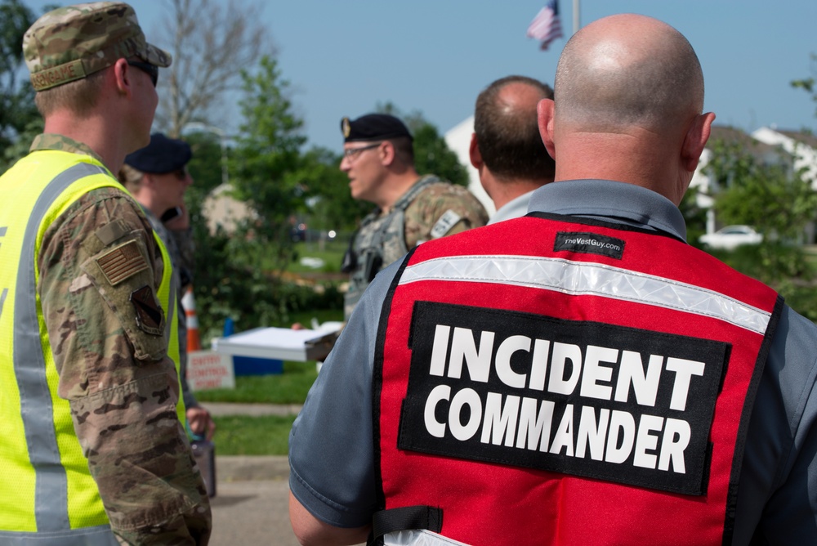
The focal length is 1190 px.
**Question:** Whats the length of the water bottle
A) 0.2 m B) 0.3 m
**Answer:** A

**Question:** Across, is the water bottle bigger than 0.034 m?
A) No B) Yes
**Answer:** B

